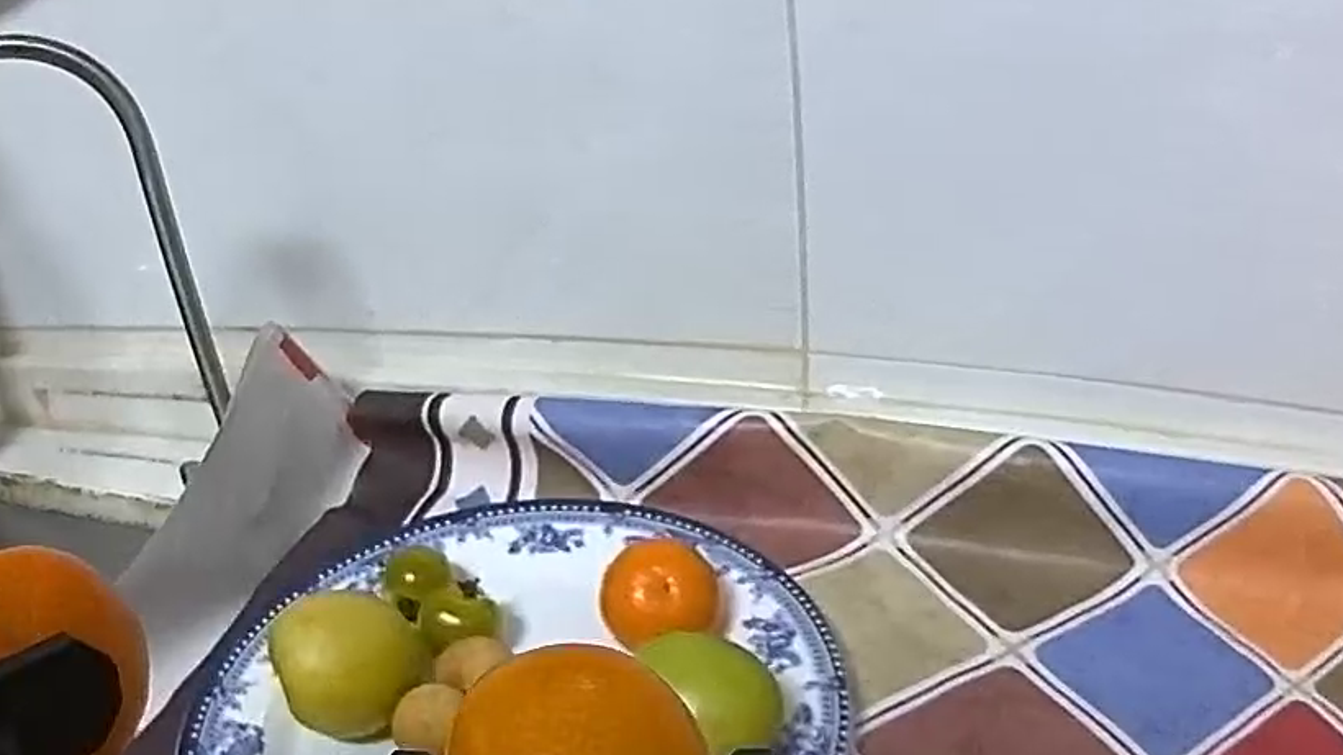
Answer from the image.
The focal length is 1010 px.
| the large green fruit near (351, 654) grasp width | 0.046 metres |
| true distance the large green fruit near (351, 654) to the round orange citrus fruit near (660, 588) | 0.101 metres |
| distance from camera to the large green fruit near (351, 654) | 0.306 metres |
